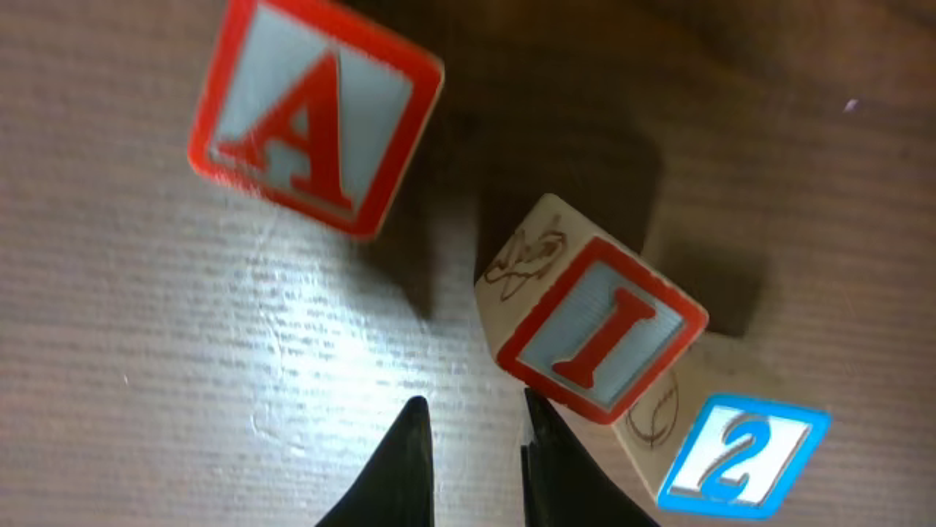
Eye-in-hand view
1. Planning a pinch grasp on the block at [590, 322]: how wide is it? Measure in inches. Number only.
1.6
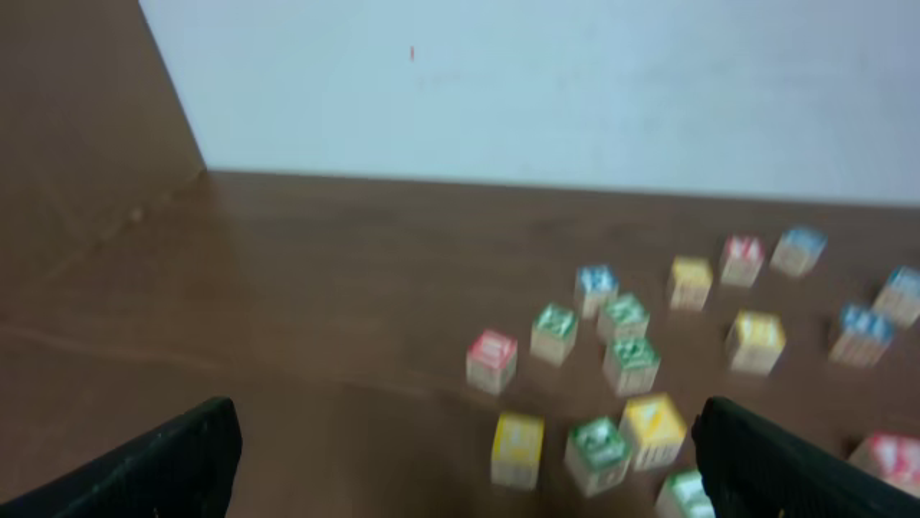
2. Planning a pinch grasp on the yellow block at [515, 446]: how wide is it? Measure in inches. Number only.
1.2
